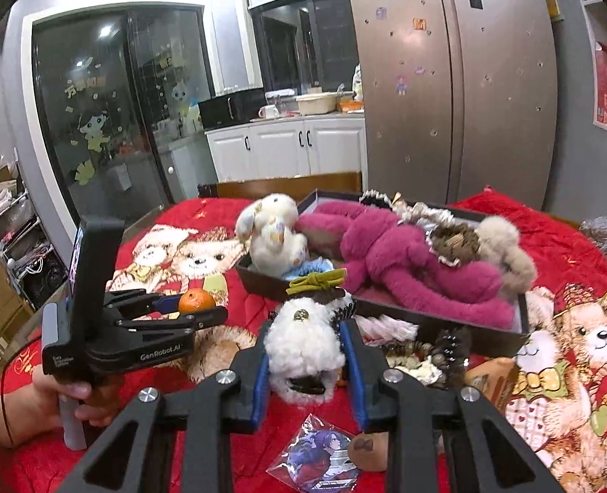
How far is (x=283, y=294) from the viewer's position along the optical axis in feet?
0.902

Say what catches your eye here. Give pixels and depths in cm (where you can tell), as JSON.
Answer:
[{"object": "red bear-print blanket", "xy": [571, 264]}, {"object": "orange", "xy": [196, 301], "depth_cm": 23.1}, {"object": "magenta plush", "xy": [406, 251], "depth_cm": 24.1}, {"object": "white fluffy plush", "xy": [304, 348], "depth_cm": 9.4}, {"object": "dark tray", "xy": [456, 329], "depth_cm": 18.1}, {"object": "badge packet", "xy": [323, 459], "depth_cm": 14.2}]

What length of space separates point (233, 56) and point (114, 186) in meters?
1.462

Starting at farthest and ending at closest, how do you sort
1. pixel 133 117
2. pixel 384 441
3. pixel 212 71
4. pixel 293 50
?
pixel 212 71
pixel 293 50
pixel 133 117
pixel 384 441

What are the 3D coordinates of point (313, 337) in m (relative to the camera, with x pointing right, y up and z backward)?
(0.004, -0.035, -0.097)

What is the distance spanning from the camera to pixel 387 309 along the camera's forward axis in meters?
0.212

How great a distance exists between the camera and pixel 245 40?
1.648m

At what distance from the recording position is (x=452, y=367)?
158mm

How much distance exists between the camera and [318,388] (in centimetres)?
8.7

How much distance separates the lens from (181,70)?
1.656 metres

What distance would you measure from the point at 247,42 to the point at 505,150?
2045mm

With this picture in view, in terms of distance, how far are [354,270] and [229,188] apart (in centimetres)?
52.2

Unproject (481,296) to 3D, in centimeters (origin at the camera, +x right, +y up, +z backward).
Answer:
(16.4, -4.4, -19.6)

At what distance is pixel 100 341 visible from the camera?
126 mm

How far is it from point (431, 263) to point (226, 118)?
1957 millimetres

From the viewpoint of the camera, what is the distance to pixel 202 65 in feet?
6.000

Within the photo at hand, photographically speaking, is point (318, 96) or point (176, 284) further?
point (318, 96)

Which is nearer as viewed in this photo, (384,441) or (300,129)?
(384,441)
